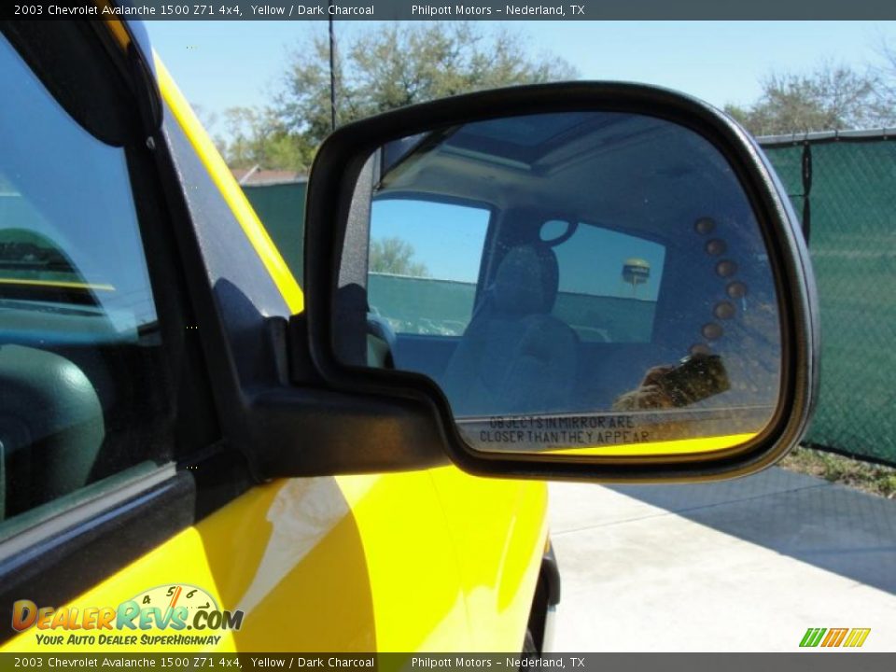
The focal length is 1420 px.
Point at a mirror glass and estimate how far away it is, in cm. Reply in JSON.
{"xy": [567, 287], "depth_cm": 74.1}
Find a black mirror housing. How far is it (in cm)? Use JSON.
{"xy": [428, 399], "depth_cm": 70.3}
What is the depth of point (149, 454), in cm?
66.5
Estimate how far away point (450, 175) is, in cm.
81.4
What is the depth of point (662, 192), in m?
0.74
